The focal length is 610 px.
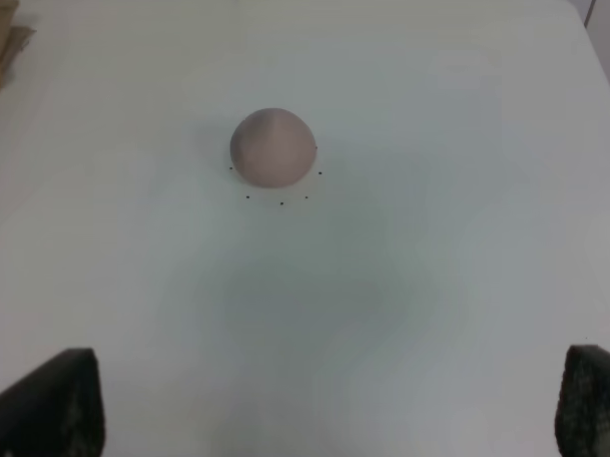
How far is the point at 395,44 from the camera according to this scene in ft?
2.087

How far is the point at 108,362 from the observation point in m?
0.402

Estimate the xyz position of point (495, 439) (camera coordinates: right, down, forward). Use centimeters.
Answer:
(11.6, 12.9, 37.4)

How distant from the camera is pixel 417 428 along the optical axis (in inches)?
14.86

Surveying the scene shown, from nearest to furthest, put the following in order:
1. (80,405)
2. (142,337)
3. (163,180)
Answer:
(80,405), (142,337), (163,180)

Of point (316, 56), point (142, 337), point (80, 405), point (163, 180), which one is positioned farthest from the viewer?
point (316, 56)

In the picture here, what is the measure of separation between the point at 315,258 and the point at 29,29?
0.400m

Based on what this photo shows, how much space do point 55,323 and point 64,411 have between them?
0.335 m

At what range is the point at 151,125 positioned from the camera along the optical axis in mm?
550

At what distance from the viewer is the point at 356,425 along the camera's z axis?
0.378 metres

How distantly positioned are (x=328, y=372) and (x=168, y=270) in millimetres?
141

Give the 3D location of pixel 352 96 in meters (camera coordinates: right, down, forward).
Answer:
(0.045, -0.125, 0.581)

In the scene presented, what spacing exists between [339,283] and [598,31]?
49.8 cm

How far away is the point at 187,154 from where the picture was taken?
1.728 feet

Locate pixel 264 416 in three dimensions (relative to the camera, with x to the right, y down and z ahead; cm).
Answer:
(-2.5, 11.7, 38.1)

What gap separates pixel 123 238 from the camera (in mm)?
468

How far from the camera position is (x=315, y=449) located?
0.368 meters

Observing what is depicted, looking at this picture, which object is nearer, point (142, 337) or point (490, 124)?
point (142, 337)

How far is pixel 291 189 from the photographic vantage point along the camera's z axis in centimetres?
50.4

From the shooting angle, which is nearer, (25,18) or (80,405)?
(80,405)

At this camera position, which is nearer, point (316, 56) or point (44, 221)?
point (44, 221)

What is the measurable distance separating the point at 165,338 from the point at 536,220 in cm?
29.8

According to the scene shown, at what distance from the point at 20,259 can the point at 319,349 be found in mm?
230
